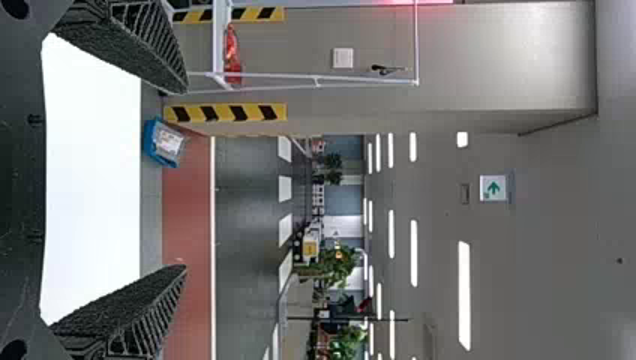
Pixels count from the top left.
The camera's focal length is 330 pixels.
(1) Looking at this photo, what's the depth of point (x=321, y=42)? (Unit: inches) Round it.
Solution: 81in
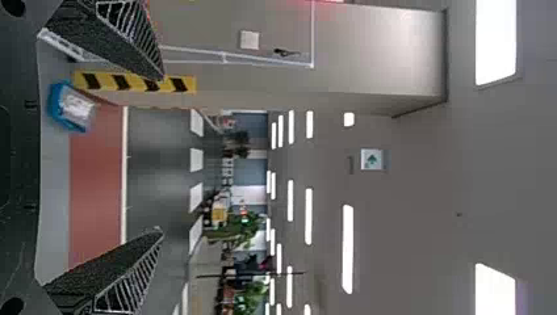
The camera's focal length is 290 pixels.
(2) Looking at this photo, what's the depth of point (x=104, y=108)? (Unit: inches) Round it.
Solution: 93in
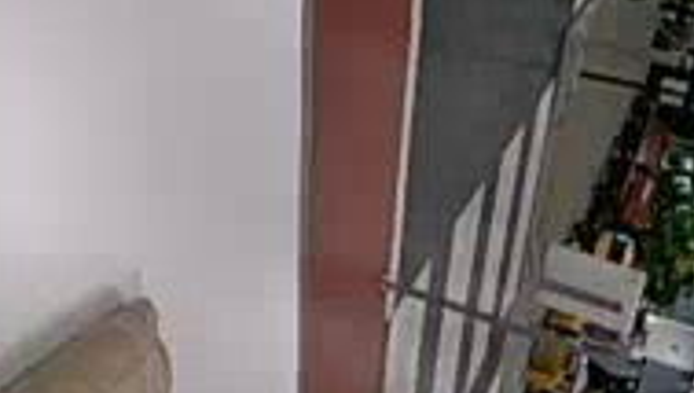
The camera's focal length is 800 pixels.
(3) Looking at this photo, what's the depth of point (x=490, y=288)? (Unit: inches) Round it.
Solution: 240in
